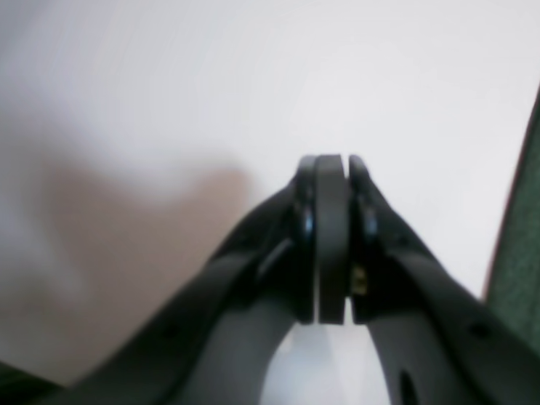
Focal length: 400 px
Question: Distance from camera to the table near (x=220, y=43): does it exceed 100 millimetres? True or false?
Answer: True.

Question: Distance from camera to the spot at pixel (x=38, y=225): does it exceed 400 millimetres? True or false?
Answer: False.

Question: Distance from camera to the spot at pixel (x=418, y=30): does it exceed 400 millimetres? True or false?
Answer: False.

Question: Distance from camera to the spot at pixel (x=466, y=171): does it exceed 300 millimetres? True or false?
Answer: False.

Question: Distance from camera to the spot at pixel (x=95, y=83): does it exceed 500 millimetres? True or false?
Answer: False.

